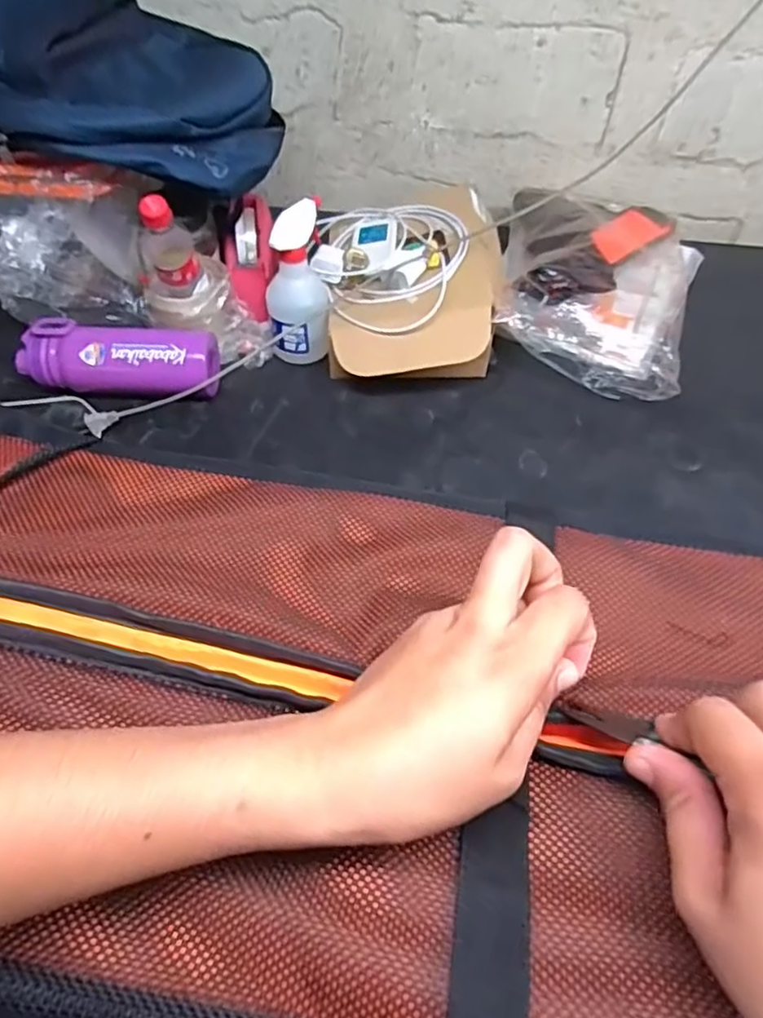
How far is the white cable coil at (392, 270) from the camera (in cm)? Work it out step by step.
Endpoints: (310, 257), (465, 257)
True size ≈ 20.6 cm
Size in pixels = 465 − 310 = 155 px
Focal length ≈ 640 px
Distance from the camera = focal length × true size ÷ size in pixels = 640 × 20.6 ÷ 155 = 85.1 cm
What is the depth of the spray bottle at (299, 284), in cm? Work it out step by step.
Endpoints: (285, 208), (309, 364)
True size ≈ 19.7 cm
Size in pixels = √((309 − 285)² + (364 − 208)²) = 158 px
Distance from the camera = focal length × true size ÷ size in pixels = 640 × 19.7 ÷ 158 = 79.8 cm
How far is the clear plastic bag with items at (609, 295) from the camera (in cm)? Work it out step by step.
Endpoints: (502, 282), (685, 312)
True size ≈ 25.4 cm
Size in pixels = √((685 − 502)² + (312 − 282)²) = 185 px
Distance from the camera = focal length × true size ÷ size in pixels = 640 × 25.4 ÷ 185 = 87.9 cm
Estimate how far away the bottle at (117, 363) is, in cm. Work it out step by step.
Endpoints: (17, 351), (219, 370)
True size ≈ 24.8 cm
Size in pixels = √((219 − 17)² + (370 − 351)²) = 203 px
Distance from the camera = focal length × true size ÷ size in pixels = 640 × 24.8 ÷ 203 = 78.2 cm
